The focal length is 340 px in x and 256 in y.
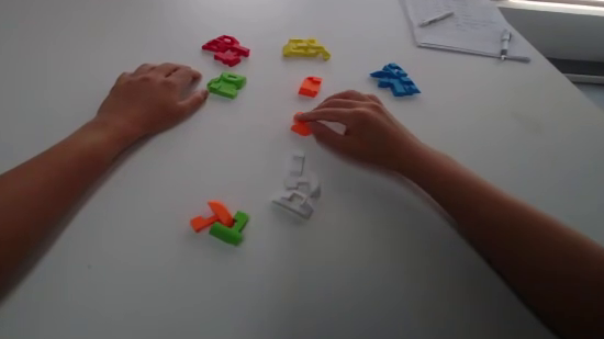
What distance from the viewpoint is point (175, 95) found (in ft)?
1.264

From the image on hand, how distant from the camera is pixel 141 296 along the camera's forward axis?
1.050 feet

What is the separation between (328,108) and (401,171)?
117 mm

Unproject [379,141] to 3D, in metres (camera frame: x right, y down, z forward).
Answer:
(0.080, -0.042, 0.380)

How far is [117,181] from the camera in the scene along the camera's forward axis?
345 mm

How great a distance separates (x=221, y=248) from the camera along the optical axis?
1.145 ft

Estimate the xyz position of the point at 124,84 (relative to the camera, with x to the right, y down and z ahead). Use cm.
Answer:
(-21.4, -13.2, 37.3)

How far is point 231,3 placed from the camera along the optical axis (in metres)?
0.764

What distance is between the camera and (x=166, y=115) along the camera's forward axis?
37.9cm

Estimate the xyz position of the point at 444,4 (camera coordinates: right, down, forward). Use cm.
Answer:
(33.4, -50.4, 73.9)

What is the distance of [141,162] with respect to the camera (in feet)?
1.186

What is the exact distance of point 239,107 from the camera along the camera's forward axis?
1.469 ft

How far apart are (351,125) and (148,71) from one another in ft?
0.875

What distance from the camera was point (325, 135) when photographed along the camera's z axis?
41.8 cm
